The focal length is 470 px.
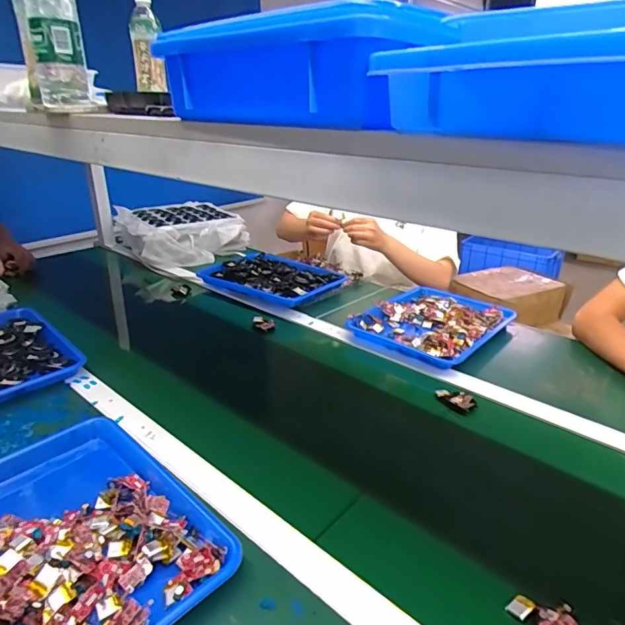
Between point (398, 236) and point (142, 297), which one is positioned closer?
point (398, 236)

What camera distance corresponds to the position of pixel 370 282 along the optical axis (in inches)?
48.71

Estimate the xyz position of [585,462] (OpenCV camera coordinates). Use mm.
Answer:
(394, 216, 672)

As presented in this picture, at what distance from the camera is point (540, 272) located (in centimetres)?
254.9

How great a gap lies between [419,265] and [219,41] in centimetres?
88.6

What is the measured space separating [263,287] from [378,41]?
817mm

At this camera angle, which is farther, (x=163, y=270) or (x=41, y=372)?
(x=163, y=270)

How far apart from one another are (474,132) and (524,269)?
2554mm

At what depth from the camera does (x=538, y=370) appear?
0.849m

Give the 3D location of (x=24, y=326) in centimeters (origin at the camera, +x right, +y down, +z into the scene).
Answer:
(-55.3, 2.7, 89.2)

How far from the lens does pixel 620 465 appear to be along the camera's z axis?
2.150ft

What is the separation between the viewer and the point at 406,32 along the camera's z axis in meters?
0.281

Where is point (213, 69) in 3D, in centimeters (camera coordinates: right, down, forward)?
(-8.1, -19.7, 37.7)

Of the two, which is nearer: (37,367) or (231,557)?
(231,557)

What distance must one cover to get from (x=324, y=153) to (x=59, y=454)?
1.739 ft

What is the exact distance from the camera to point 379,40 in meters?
0.282

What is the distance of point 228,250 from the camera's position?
1.419m

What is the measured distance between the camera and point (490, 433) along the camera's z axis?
704mm

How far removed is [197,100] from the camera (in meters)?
0.397

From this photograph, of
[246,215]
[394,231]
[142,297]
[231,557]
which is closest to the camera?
[231,557]

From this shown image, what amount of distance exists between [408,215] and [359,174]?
4.7 centimetres

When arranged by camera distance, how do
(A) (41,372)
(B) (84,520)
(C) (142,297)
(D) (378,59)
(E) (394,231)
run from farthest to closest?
(C) (142,297), (E) (394,231), (A) (41,372), (B) (84,520), (D) (378,59)

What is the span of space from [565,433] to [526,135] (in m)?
0.581
